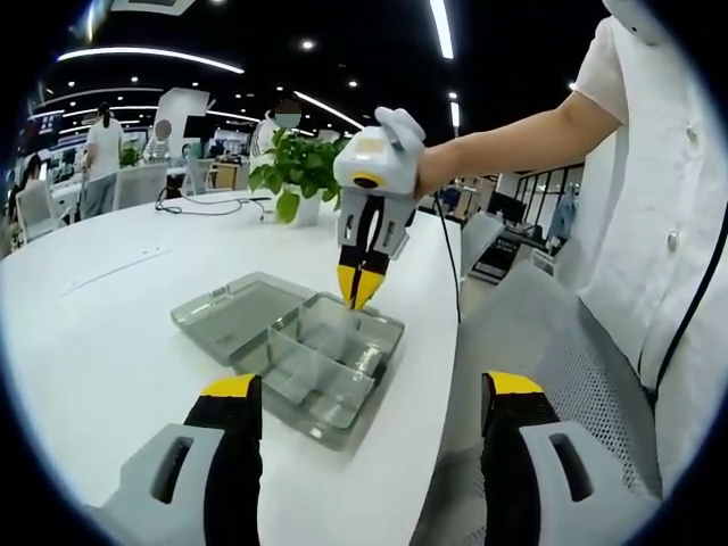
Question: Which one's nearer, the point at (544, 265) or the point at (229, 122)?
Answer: The point at (544, 265)

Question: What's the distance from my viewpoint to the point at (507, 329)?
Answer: 276 millimetres

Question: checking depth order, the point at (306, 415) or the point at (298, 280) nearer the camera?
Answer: The point at (306, 415)

